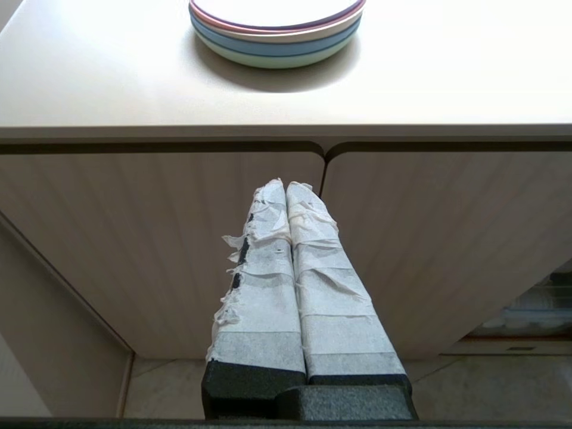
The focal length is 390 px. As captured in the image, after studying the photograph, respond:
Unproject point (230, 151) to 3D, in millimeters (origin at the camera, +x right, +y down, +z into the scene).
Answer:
(-59, -65, 400)

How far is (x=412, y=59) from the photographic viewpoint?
0.452 m

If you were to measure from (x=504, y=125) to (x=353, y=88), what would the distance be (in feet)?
0.498

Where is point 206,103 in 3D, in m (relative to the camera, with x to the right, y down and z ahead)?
(-0.082, -0.113, 0.389)

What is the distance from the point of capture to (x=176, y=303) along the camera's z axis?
29.16 inches

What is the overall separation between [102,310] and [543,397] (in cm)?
119.5

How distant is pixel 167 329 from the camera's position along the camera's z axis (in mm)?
872

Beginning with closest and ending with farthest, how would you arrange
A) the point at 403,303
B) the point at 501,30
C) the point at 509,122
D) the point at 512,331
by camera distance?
the point at 509,122 < the point at 501,30 < the point at 403,303 < the point at 512,331

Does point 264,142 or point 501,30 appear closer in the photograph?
point 264,142

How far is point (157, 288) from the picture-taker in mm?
678

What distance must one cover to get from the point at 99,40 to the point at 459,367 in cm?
121.1

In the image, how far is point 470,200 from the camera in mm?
489

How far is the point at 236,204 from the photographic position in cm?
47.7

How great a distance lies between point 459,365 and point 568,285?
1.189ft

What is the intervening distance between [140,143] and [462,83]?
35.0cm

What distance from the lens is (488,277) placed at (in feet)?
2.199

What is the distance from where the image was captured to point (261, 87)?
1.339 feet

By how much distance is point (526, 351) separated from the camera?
1148mm

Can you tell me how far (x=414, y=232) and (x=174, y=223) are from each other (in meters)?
0.328

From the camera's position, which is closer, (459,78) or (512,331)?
(459,78)

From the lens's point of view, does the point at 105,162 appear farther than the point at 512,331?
No

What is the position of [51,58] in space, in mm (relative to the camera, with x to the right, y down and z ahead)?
(-273, -182, 425)

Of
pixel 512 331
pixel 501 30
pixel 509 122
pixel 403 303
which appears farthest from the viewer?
pixel 512 331
